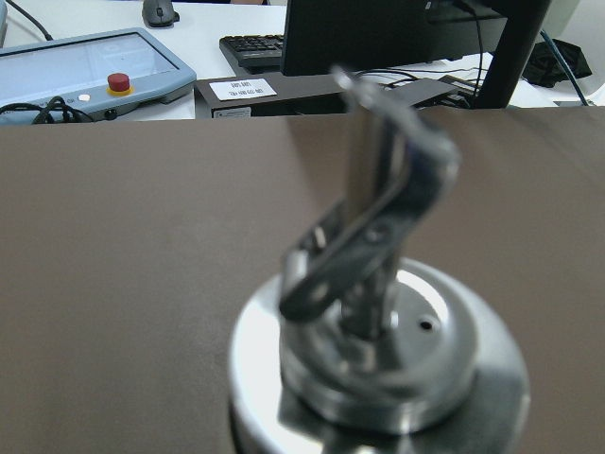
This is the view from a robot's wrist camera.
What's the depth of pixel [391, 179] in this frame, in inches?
5.9 inches or so.
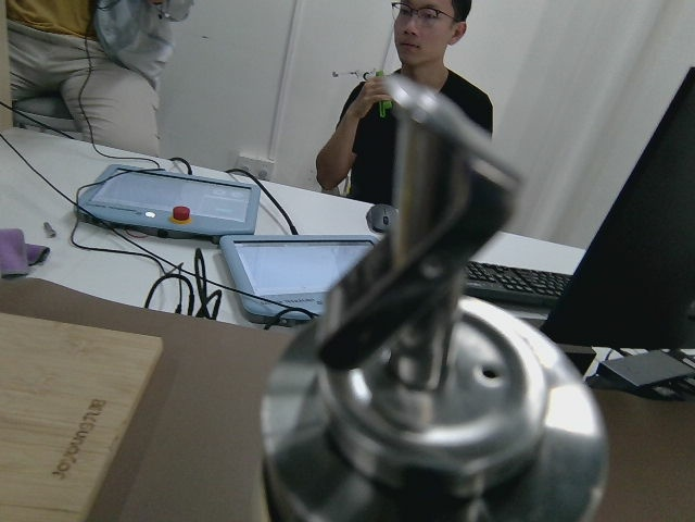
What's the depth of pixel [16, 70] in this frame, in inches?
51.9 inches or so.
